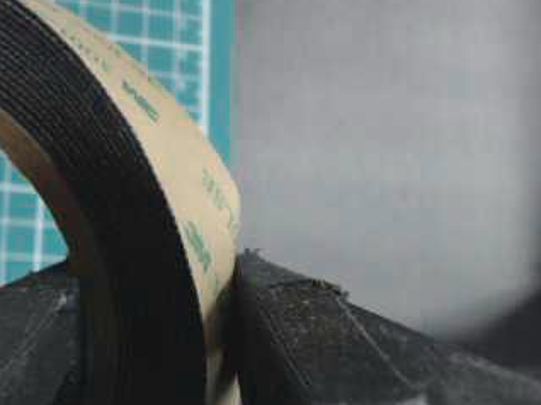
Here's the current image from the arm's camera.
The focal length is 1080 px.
[request] Which one is deeper in the image, the point at <240, 324> or the point at <370, 368>?
[reply] the point at <240, 324>
[request] Which one is deeper in the image, the foam at <82, 133> or the point at <259, 126>?
[reply] the point at <259, 126>
[request] Camera distance of the point at <252, 370>? Roughly is fine. Don't use digits.
[reply] one hundred thirty-two millimetres
[request] How far is the point at <21, 36> from me, looking through this camera? Roughly is fine. Don't use digits.
[reply] one hundred twenty-seven millimetres
[request] Find out if the point at <7, 131> is farther than 62 millimetres from the camera
Answer yes or no.
[reply] yes
[request] From the viewpoint of this shot, is the point at <99, 351> under 70 millimetres away? Answer yes or no.
[reply] no
[request] Straight-line distance, the point at <252, 370> to the foam at <82, 133>? Roughly is fine. Don't use digits.
[reply] thirty-five millimetres
